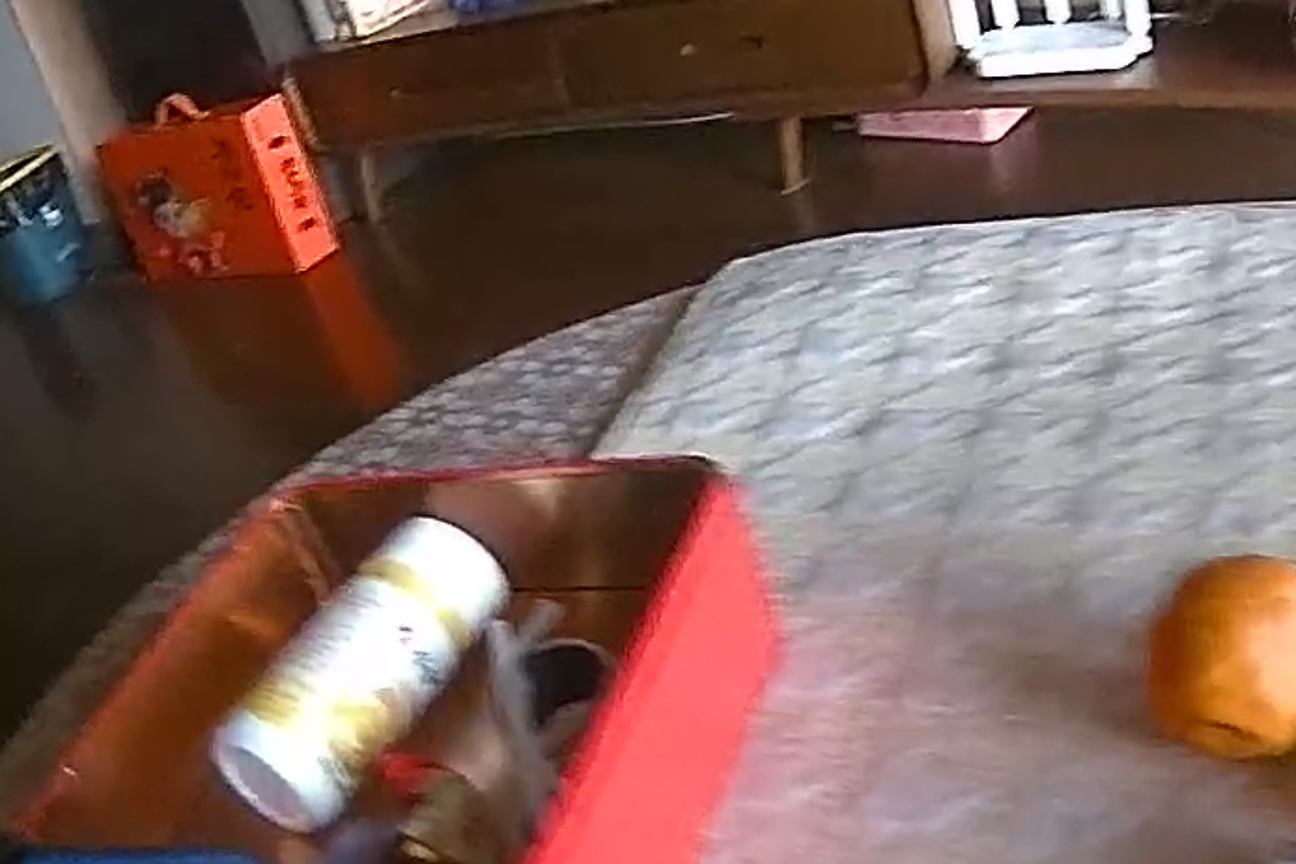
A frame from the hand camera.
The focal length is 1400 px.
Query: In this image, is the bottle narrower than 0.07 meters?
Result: Yes
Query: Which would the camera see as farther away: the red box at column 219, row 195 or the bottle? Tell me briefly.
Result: The red box, it's more distant.
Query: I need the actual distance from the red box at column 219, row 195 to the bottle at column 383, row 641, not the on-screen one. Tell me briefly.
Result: Somewhere around 2.17 meters.
